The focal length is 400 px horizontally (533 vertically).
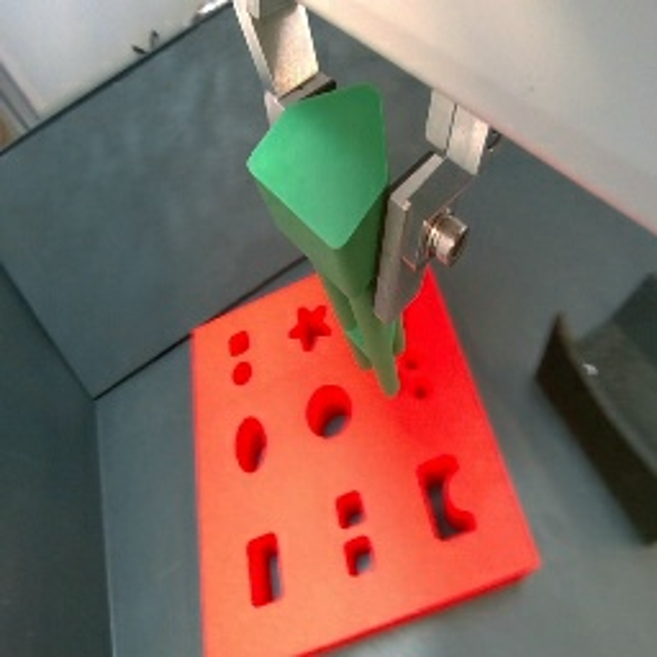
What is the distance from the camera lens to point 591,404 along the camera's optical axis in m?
0.285

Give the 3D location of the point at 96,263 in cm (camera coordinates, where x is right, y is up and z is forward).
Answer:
(-24.2, 5.5, 43.0)

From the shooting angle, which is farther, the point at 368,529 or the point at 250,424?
the point at 250,424

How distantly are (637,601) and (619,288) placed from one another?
19.8cm

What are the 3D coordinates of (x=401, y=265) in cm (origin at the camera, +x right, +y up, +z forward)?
(2.4, 1.5, 11.9)

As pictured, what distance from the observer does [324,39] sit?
421 millimetres

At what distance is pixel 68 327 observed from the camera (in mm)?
436

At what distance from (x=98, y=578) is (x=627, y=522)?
439 millimetres

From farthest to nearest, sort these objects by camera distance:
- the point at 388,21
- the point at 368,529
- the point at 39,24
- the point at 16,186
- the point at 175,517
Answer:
the point at 39,24 → the point at 16,186 → the point at 175,517 → the point at 368,529 → the point at 388,21

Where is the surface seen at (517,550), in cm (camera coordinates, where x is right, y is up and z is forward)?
(12.8, -10.7, 25.9)

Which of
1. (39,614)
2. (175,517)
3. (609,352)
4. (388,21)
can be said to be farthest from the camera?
(175,517)

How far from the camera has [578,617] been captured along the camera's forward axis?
278 millimetres

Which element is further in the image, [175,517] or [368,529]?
[175,517]

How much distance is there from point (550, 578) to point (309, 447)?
0.191 meters

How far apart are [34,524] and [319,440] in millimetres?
248

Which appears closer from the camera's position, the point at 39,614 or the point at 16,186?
the point at 39,614

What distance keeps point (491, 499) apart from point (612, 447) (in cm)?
9.2

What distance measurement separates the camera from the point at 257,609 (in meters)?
0.282

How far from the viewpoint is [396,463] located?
0.299 m

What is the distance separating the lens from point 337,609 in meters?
0.271

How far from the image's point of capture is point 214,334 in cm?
38.9

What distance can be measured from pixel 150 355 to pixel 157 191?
0.449ft

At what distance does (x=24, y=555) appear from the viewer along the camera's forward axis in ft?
1.047
